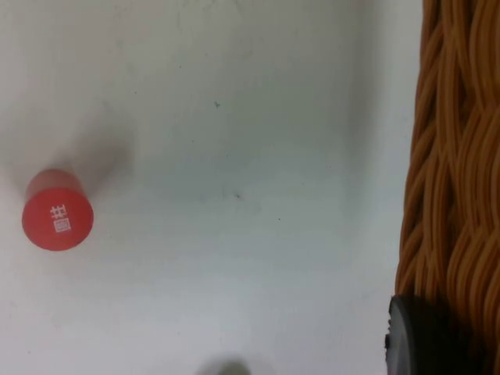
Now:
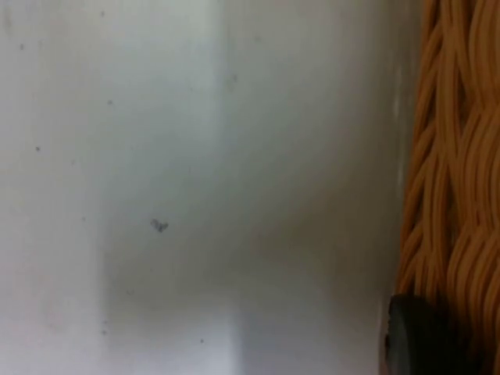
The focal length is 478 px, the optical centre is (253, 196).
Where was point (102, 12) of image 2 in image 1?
[207, 23]
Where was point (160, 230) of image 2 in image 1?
[216, 106]
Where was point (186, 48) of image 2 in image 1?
[233, 38]
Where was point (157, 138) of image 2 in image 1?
[219, 70]
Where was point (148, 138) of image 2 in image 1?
[216, 70]
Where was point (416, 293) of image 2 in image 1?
on the gripper
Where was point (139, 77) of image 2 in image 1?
[216, 47]
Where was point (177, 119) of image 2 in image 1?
[227, 64]
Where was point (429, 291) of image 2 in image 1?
on the gripper
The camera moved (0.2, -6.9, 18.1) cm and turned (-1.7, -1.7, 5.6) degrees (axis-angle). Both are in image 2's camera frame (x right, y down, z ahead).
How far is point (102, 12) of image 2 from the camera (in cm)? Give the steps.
Match in image 1: (207, 23)
Lens distortion: small
Without the rotation = (207, 23) rotated by (1.7, 1.7, -5.6) degrees = (203, 12)
Disparity in x = 203 - 102 = 101 px
Pixels from centre = 203 - 253 = -50 px
Depth = (focal length * move right - pixels from centre * move ahead) / disparity = (478 * 0.2 - (-50) * 18.1) / 101 = (95.6 - (-905)) / 101 = 1000.6 / 101 = 9.9 cm
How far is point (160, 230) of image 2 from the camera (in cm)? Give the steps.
Match in image 1: (216, 106)
Lens distortion: small
Without the rotation = (216, 106) rotated by (1.7, 1.7, -5.6) degrees = (221, 95)
Disparity in y = 95 - 230 = -135 px
Pixels from centre = 95 - 196 = -101 px
Depth = (focal length * move down - pixels from centre * move ahead) / disparity = (478 * (-6.9) - (-101) * 18.1) / (-135) = (-3298.2 - (-1828.1)) / (-135) = -1470.1 / (-135) = 10.9 cm
